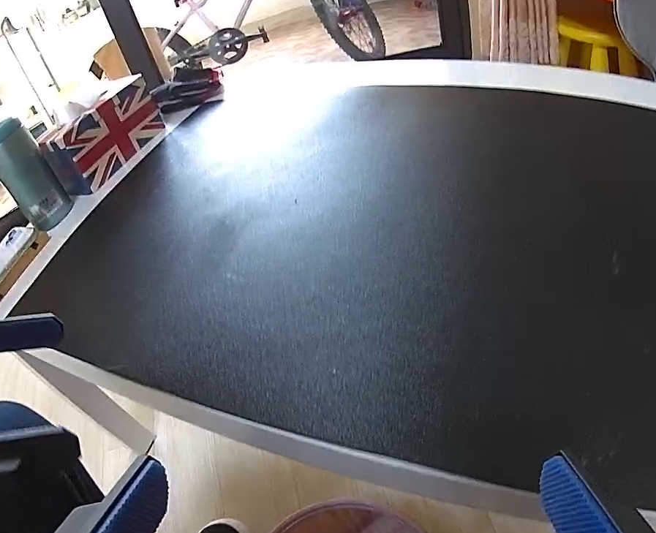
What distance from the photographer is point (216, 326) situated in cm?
30.8

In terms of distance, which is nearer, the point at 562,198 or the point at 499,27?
the point at 562,198

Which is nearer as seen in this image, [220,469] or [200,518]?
[200,518]

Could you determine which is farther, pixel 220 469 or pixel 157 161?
pixel 220 469

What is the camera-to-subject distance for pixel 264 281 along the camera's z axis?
12.94 inches

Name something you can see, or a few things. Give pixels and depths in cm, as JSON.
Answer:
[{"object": "Union Jack box", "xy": [110, 134], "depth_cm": 55.2}, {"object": "green tumbler", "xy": [26, 174], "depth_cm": 47.2}]

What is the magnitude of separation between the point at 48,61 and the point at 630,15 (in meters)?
3.286

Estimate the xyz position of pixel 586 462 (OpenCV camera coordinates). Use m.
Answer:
(0.128, 0.093, 0.180)

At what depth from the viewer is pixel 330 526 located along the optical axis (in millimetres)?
468

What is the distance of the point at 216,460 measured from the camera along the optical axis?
72.2 centimetres

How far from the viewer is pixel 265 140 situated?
1.642 ft

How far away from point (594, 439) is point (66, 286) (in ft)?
1.522

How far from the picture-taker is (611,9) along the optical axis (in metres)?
1.194

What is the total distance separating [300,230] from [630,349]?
0.839 ft

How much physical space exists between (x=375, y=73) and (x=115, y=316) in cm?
45.1

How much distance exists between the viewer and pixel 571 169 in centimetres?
34.2

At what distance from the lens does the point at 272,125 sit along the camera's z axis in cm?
52.9

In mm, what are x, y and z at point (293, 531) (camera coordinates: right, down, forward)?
(-41, 287, 430)
